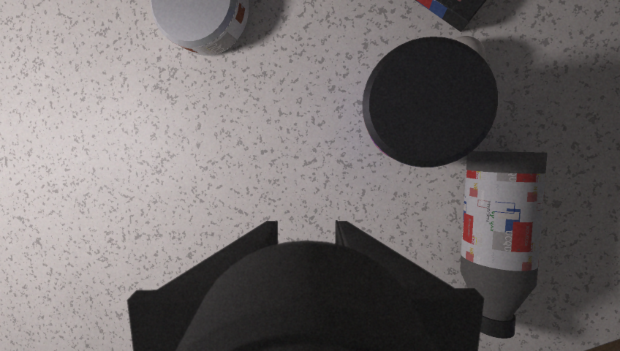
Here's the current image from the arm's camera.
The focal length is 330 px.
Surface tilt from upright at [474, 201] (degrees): 27
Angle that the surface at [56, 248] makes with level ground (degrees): 0
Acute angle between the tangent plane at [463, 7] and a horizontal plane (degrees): 0
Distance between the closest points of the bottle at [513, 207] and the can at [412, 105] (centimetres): 1.4
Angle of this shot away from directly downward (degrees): 12
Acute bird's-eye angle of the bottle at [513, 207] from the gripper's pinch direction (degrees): 89
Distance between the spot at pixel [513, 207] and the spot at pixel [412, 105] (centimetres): 11.5
